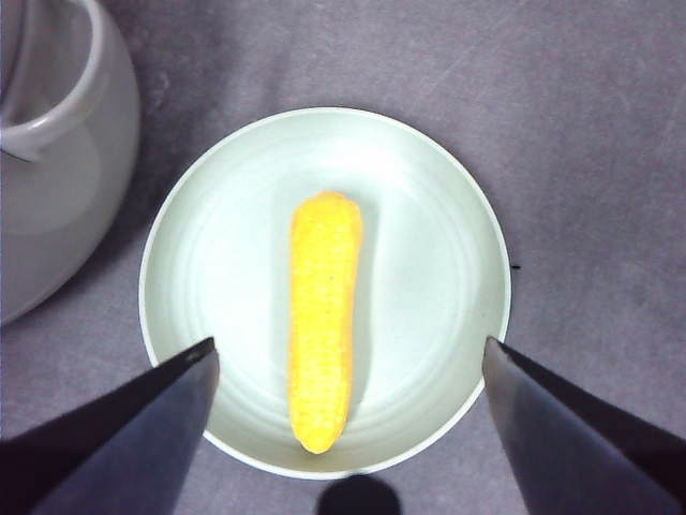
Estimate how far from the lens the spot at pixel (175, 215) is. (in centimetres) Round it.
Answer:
About 28 cm
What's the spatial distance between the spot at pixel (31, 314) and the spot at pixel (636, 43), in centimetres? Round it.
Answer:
About 42 cm
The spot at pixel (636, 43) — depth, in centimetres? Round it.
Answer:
About 31 cm
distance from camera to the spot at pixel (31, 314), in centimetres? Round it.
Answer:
About 30 cm
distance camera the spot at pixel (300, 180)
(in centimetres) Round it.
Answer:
About 30 cm
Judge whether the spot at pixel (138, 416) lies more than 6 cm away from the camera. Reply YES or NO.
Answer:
YES
